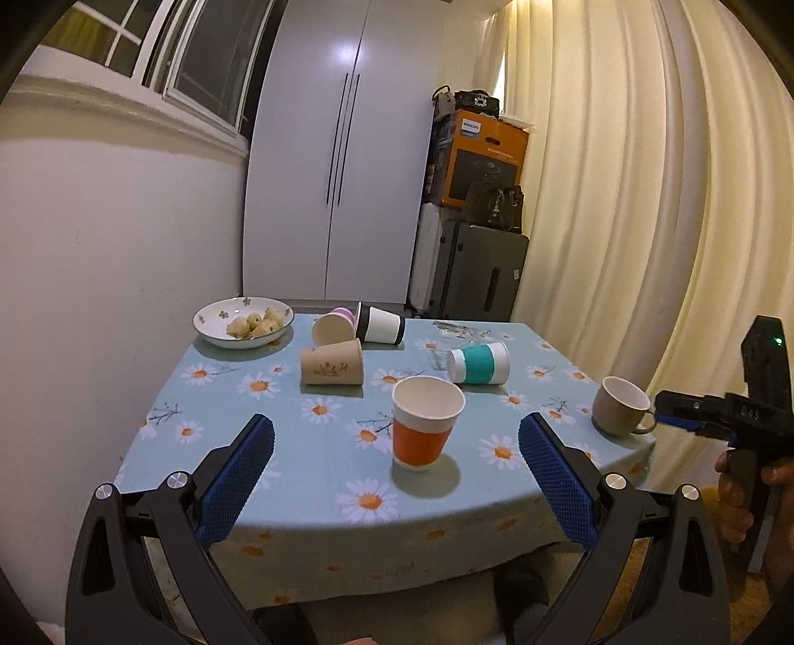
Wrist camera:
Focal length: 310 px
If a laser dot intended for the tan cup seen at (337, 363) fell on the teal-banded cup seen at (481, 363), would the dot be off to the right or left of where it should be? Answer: Right
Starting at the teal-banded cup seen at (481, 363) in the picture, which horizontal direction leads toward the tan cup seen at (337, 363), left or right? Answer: Left
